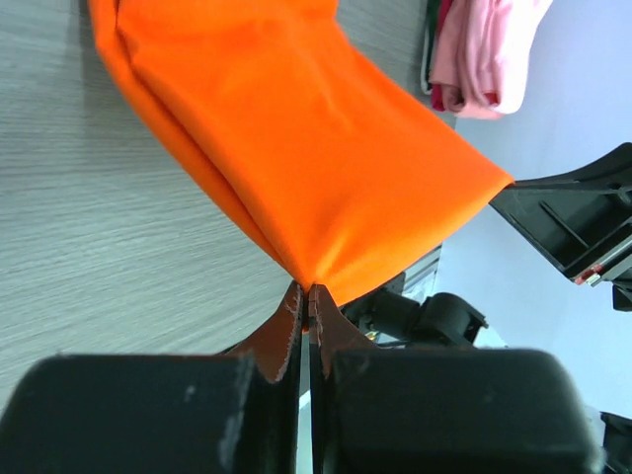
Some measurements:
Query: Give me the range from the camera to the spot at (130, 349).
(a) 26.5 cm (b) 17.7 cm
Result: (a) 26.5 cm
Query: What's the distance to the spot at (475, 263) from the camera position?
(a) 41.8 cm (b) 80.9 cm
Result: (b) 80.9 cm
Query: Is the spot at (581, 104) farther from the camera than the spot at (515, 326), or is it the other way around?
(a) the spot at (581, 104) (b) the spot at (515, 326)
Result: (b) the spot at (515, 326)
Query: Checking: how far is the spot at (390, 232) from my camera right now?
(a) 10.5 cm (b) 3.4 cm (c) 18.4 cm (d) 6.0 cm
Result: (c) 18.4 cm
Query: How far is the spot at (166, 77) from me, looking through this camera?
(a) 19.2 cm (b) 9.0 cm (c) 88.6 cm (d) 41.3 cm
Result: (a) 19.2 cm
